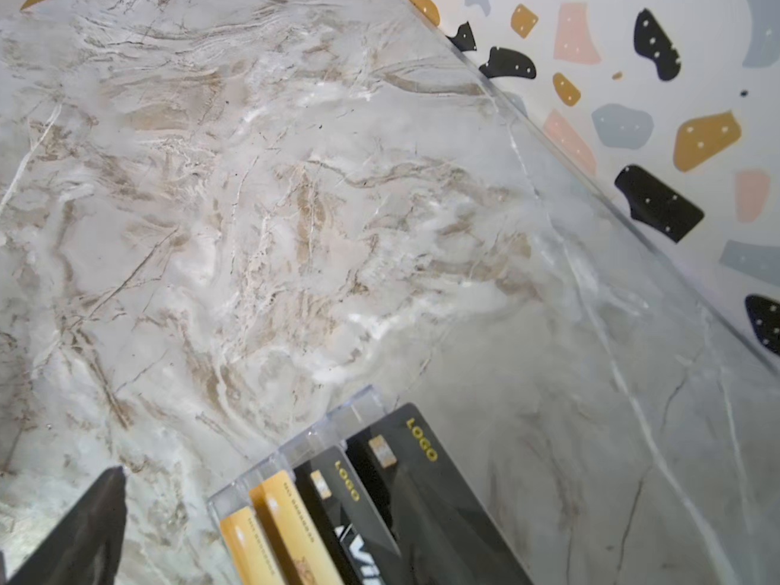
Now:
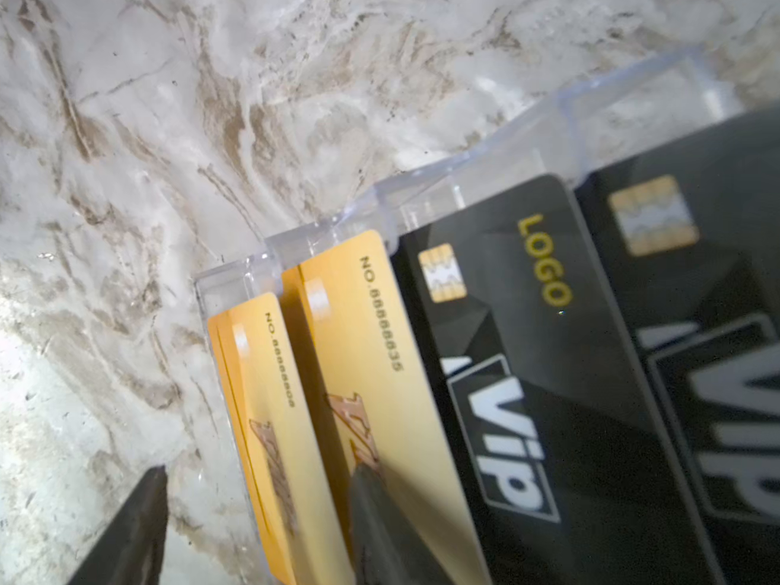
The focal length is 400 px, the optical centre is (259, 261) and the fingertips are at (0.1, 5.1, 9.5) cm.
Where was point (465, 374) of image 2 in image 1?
[344, 535]
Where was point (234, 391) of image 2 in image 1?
[243, 570]
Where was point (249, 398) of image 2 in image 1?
[253, 574]
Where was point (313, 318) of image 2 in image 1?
[274, 514]
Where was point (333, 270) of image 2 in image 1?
[275, 489]
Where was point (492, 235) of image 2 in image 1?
[329, 468]
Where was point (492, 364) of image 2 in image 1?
[350, 529]
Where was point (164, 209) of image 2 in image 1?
[179, 449]
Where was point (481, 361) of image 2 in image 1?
[347, 527]
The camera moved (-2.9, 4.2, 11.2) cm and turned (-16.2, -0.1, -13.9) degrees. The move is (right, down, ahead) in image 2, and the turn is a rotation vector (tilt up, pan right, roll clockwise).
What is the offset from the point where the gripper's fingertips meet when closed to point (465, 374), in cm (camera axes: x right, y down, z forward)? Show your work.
Same point in image 1: (344, 535)
Lens distortion: small
Without the rotation = (344, 535) rotated by (16.2, 0.1, 13.9) degrees = (287, 404)
Disparity in x = 287 - 465 = -178 px
Pixels from centre = 287 - 259 = 28 px
Depth = (focal length * move right - pixels from centre * move ahead) / disparity = (400 * (-2.9) - 28 * 11.2) / (-178) = (-1160 - 313.6) / (-178) = -1473.6 / (-178) = 8.3 cm
Right of the camera = (x - centre x) * depth / focal length = (465 - 259) * 8.3 / 400 = 4.3 cm
Down from the camera = (y - centre y) * depth / focal length = (374 - 261) * 8.3 / 400 = 2.3 cm
From the fingertips = (right, down, depth) - fingertips = (4.3, 2.3, 8.3) - (0.1, 5.1, 9.5) = (4.2, -2.8, -1.2) cm
Between the fingers? no
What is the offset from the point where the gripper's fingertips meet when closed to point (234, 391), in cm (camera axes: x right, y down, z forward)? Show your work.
Same point in image 1: (243, 570)
Lens distortion: small, but non-square pixels can throw off triangulation
Depth by eye: about 14.1 cm
Right of the camera: about -0.9 cm
Down from the camera: about 4.3 cm
From the fingertips = (right, down, depth) - fingertips = (-0.9, 4.3, 14.1) - (0.1, 5.1, 9.5) = (-1.0, -0.8, 4.6) cm
Between the fingers? no
